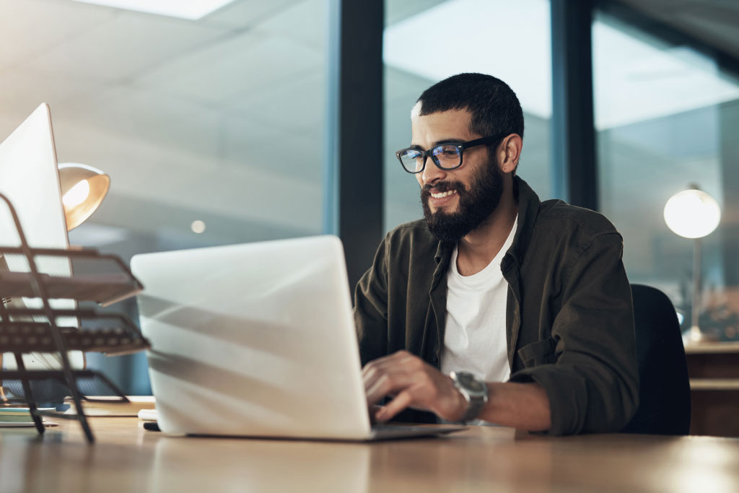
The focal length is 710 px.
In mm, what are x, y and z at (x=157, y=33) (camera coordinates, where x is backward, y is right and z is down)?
(-2283, -678, -682)

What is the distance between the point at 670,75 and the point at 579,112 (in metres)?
0.63

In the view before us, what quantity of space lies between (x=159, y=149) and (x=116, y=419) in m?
1.22

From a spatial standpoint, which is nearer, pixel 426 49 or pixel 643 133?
pixel 426 49

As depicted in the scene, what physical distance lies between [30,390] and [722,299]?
12.1ft

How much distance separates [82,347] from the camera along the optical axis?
0.72m

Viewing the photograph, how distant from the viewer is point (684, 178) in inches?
153

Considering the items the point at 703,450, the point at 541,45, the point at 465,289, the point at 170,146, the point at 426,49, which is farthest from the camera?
the point at 541,45

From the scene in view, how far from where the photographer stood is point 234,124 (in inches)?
95.4

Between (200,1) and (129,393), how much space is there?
4.26 feet

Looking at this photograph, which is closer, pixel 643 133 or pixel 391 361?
pixel 391 361

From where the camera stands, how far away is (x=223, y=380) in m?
0.82

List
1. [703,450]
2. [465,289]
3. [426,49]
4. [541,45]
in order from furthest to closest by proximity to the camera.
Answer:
[541,45] > [426,49] > [465,289] > [703,450]

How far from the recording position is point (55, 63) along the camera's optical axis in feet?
6.84

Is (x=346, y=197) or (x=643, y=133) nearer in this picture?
(x=346, y=197)

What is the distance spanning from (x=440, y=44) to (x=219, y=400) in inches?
98.5

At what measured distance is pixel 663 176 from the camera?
3889 mm

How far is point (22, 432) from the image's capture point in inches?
36.4

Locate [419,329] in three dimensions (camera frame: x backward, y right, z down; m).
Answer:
(-1.55, 0.11, 0.18)

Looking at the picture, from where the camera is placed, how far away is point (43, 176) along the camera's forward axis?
868 mm

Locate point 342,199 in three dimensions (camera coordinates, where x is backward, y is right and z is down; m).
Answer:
(-2.57, -0.10, -0.17)

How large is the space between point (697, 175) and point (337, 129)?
2.30 metres

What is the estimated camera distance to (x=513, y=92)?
165 cm
